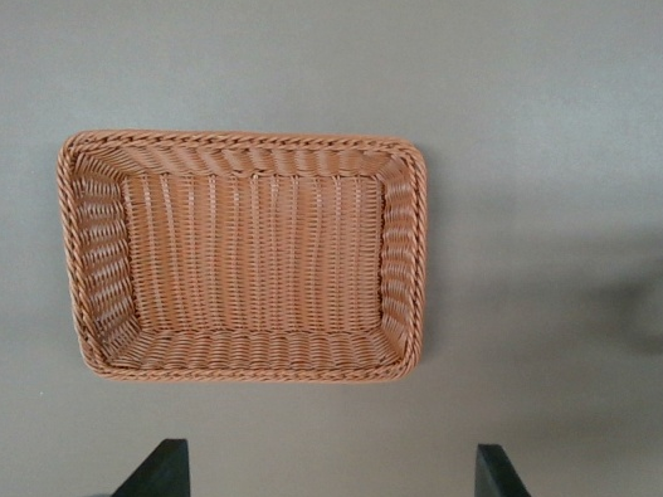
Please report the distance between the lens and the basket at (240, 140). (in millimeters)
454 millimeters

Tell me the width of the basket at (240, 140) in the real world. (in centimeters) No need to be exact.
25 centimeters

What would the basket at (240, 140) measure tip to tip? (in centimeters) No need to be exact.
35 centimeters

